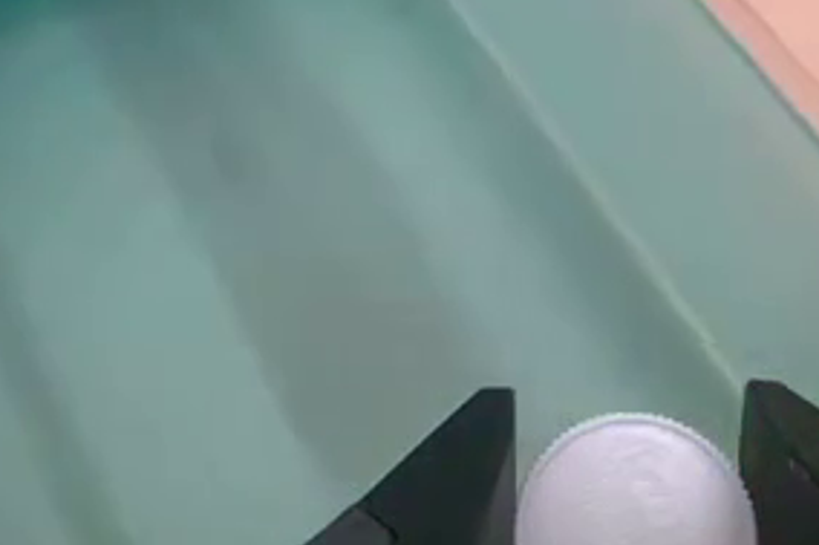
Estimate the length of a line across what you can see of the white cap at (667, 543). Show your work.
Physical span ≈ 2.3 cm
Edge pixels: (517, 543), (754, 543)
Apparent span = 754 − 517 = 237 px
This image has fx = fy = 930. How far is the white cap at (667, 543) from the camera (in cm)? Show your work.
Distance from the camera = focal length × physical span / apparent span = 930 × 2.3 / 237 = 9.0 cm
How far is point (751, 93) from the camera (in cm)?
20.2
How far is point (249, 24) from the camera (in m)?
0.211
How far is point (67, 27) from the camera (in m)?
0.211
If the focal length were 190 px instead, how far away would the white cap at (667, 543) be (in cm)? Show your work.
Distance from the camera = focal length × physical span / apparent span = 190 × 2.3 / 237 = 1.8 cm
